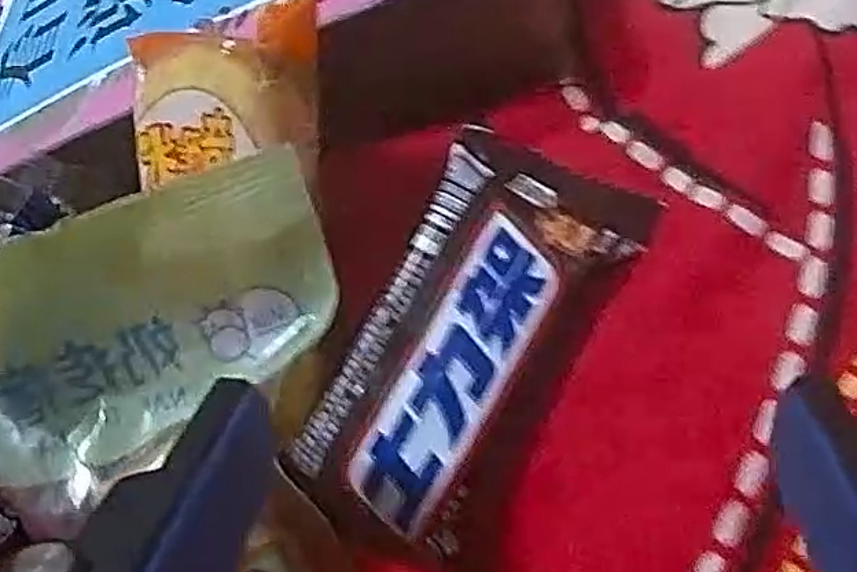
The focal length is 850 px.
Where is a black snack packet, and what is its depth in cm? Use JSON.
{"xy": [409, 451], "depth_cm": 13.4}
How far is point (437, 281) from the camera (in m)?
0.143
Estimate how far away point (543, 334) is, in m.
0.139
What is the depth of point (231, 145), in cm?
14.4
